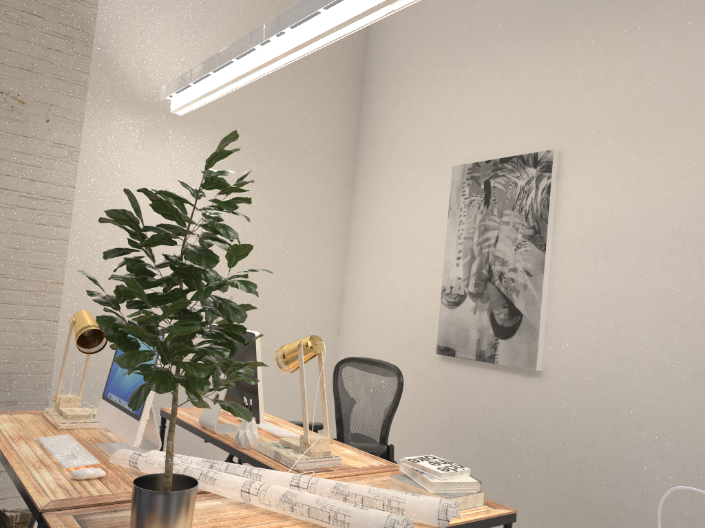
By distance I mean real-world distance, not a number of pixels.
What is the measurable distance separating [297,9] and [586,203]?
174cm

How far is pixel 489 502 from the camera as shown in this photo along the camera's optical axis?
2.14 metres

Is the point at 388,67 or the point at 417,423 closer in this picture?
the point at 417,423

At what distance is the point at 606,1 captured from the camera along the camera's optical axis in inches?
125

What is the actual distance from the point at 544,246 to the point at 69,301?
266cm

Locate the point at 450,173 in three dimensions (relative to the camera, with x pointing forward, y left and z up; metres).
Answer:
(3.91, -0.63, 0.64)

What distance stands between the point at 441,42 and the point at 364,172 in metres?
1.07

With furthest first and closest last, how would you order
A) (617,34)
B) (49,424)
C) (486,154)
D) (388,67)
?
(388,67) → (486,154) → (617,34) → (49,424)

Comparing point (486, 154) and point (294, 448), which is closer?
point (294, 448)

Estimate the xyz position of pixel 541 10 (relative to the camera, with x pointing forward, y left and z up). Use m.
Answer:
(3.49, -1.08, 1.50)

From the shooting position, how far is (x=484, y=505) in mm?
2097

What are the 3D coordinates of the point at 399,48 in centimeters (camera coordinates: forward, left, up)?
(446, -34, 165)

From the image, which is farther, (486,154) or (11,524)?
(486,154)

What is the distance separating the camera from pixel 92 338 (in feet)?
8.94

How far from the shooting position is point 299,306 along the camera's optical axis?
4438 millimetres

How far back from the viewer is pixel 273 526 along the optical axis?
1718mm

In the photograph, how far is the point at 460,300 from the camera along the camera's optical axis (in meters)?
3.66

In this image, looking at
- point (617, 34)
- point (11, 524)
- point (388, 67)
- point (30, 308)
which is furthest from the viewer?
point (388, 67)

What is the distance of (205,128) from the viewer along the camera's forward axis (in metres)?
3.97

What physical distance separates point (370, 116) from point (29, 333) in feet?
9.07

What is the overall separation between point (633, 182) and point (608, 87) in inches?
21.1

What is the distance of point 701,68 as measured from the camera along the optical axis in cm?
275

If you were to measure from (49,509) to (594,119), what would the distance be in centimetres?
293
